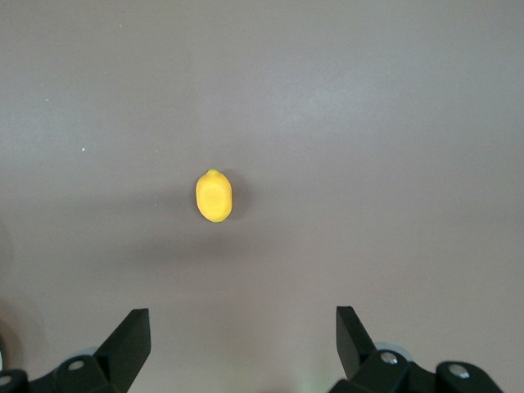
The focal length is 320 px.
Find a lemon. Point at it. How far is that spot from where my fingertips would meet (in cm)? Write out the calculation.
Where the fingertips would meet: at (243, 313), depth ≈ 16.4 cm
Lemon: at (214, 186), depth ≈ 52.0 cm
Forward = object depth − fingertip depth = 52.0 − 16.4 = 35.6 cm
Right of the fingertips ≈ -7.1 cm
Down from the fingertips ≈ -7.9 cm
Distance = √(forward² + right² + down²) = √(35.6² + (-7.1)² + (-7.9)²) = 37.2 cm
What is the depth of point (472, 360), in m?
0.63
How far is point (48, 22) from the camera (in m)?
0.52
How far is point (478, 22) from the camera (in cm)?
51.7
